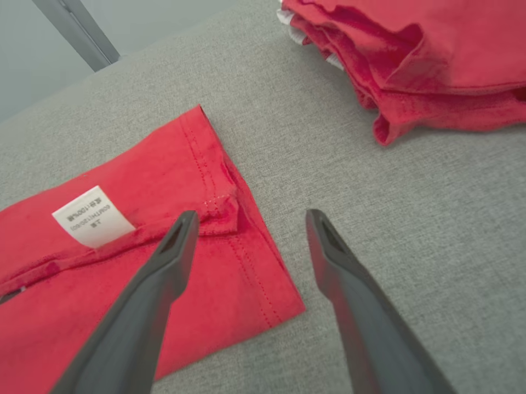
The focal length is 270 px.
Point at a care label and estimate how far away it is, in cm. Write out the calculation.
Location: (92, 216)
Edge pixels: (74, 200), (110, 241)
Apparent size = sqrt((110 - 74)^2 + (241 - 200)^2) = 55 px
Actual size: about 3.0 cm
Distance = focal length * actual size / apparent size = 270 * 3.0 / 55 = 14.7 cm
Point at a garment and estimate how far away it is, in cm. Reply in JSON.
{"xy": [55, 284], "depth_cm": 16.2}
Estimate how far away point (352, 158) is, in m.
0.157
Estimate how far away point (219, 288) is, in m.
0.137
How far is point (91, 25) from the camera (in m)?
0.546
